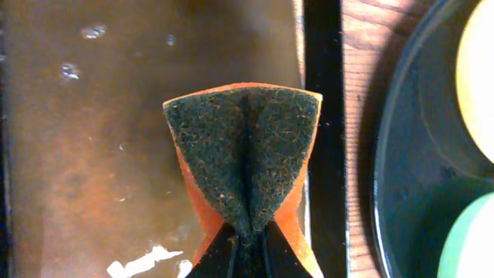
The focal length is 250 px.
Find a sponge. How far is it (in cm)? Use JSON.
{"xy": [242, 124], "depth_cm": 9.2}
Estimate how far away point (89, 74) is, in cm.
14.0
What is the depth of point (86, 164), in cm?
14.1
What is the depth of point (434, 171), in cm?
19.6
